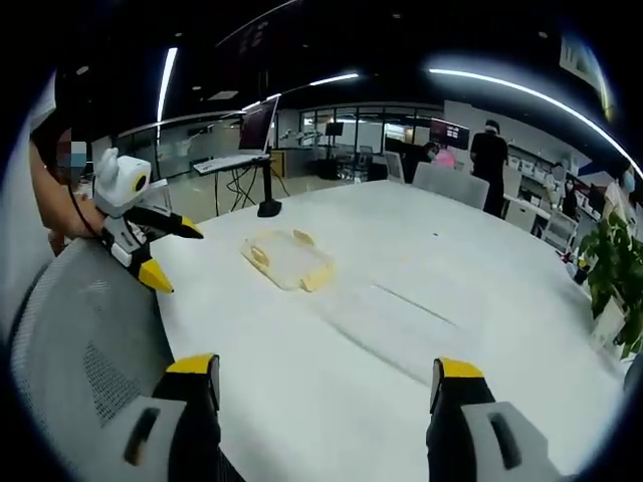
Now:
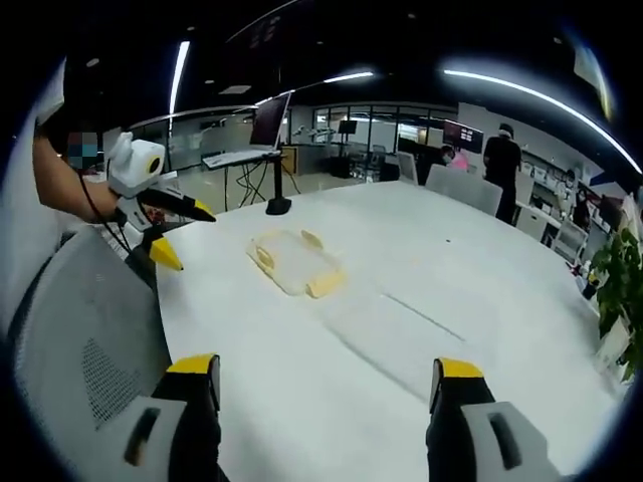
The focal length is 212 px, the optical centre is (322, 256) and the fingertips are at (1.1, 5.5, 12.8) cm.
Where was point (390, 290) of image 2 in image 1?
[382, 283]
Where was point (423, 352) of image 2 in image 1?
[420, 340]
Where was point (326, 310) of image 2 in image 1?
[320, 303]
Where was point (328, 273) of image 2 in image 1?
[319, 268]
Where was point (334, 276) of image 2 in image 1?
[326, 270]
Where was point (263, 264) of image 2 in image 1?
[258, 262]
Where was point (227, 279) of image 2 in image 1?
[222, 279]
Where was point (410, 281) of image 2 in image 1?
[401, 274]
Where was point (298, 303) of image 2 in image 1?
[293, 297]
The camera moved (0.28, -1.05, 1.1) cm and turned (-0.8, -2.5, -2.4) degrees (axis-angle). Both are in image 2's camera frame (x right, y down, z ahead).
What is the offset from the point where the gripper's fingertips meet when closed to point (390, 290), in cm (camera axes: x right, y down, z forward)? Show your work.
Match in image 1: (382, 283)
Lens distortion: small
Corrected for the turn = (382, 283) rotated by (0.8, 2.5, 2.4) degrees = (391, 283)
Shift in y = 283 - 290 = -7 px, too small to triangulate
Depth by eye ≈ 30.8 cm
Right of the camera ≈ 10.3 cm
Down from the camera ≈ 5.2 cm
Offset = (right, down, depth) - fingertips = (10.3, 5.2, 30.8) - (1.1, 5.5, 12.8) = (9.2, -0.3, 18.0) cm
Between the fingers? no
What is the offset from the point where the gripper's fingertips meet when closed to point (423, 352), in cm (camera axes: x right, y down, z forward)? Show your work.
Match in image 1: (420, 340)
Lens distortion: too large to triangulate
Depth by eye ≈ 21.1 cm
Right of the camera ≈ 11.9 cm
Down from the camera ≈ 11.4 cm
Offset = (right, down, depth) - fingertips = (11.9, 11.4, 21.1) - (1.1, 5.5, 12.8) = (10.8, 5.9, 8.3) cm
Between the fingers? no
